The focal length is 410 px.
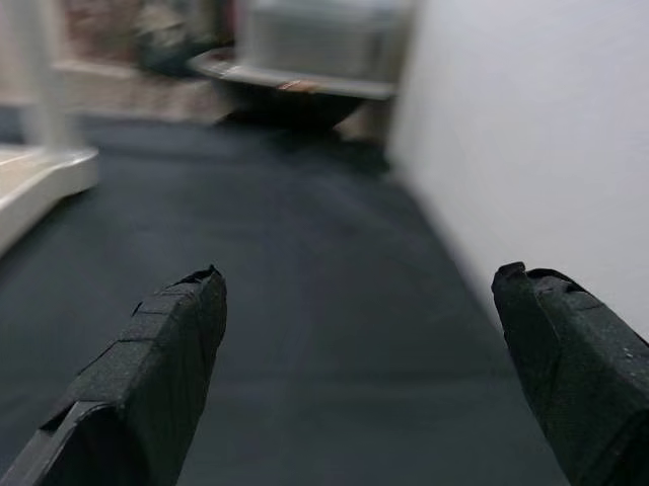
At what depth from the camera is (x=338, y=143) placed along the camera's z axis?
30.73 inches

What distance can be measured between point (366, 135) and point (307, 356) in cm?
56.7

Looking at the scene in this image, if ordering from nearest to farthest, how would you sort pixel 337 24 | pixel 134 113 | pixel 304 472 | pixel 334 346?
pixel 304 472
pixel 334 346
pixel 337 24
pixel 134 113

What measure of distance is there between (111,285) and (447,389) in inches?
10.85

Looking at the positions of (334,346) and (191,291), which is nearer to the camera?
(191,291)

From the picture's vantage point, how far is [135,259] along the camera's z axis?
0.371 metres

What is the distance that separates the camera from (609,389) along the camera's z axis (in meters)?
0.064

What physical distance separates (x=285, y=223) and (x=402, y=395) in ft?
0.800

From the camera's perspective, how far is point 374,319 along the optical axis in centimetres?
35.2

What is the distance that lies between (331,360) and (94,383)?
0.254 metres

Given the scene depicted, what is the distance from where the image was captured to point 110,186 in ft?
1.584

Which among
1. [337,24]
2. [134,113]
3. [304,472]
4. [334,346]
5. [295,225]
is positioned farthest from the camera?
[134,113]

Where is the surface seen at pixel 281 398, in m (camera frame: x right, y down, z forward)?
(-0.027, 0.104, 0.268)

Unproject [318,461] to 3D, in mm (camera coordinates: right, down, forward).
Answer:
(-2, 127, 234)

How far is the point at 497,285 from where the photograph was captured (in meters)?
0.099

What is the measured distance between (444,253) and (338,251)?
0.406 ft

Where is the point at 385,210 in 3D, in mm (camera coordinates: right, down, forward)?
(82, -38, 541)

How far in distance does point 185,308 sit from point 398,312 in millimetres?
303

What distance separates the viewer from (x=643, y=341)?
69 millimetres

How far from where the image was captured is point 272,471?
0.224 metres

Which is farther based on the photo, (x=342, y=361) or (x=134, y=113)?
(x=134, y=113)

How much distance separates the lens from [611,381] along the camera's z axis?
6.3cm

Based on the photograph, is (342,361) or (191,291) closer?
(191,291)
